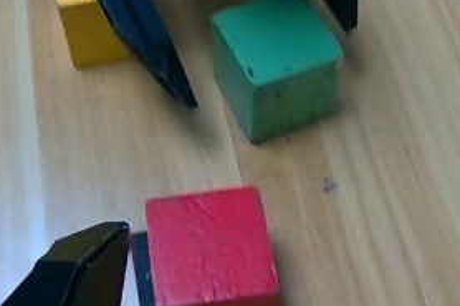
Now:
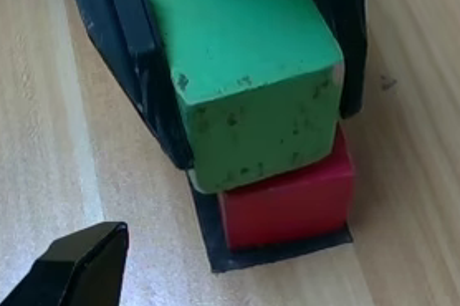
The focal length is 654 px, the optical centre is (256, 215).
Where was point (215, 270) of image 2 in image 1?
out of view
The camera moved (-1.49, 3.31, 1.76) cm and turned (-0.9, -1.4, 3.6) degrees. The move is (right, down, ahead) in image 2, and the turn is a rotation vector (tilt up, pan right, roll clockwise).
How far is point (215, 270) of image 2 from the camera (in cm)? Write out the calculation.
Same point in image 1: out of view, so can't triangulate
Estimated depth: about 22.3 cm
